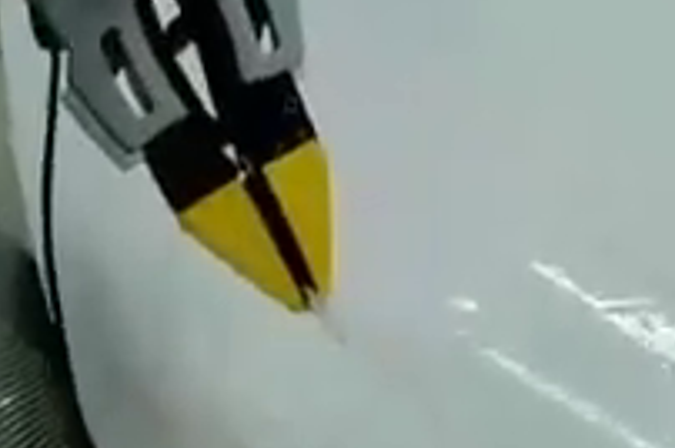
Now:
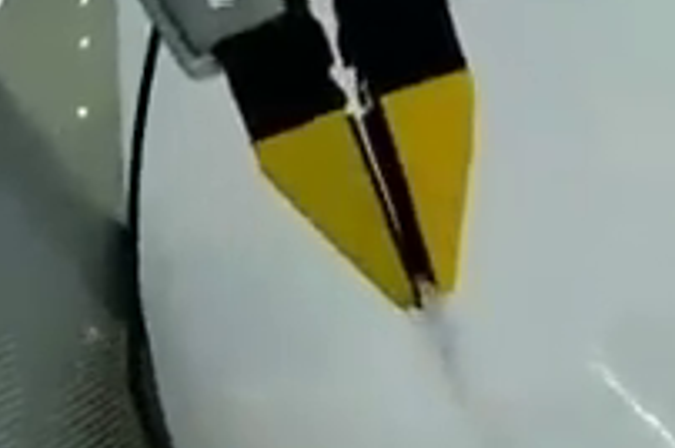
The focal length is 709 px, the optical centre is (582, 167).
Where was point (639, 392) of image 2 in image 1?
[530, 353]
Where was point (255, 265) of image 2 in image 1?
[156, 276]
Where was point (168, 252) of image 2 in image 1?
[73, 273]
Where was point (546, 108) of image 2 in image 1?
[417, 107]
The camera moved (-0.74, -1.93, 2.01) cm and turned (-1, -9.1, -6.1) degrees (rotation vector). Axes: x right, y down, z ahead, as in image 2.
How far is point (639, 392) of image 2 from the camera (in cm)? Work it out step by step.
Same point in image 1: (530, 353)
Lens distortion: too large to triangulate
Depth ≈ 30.0 cm
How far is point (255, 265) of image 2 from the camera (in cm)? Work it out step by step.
Same point in image 1: (156, 276)
Lens distortion: too large to triangulate
Depth ≈ 31.6 cm
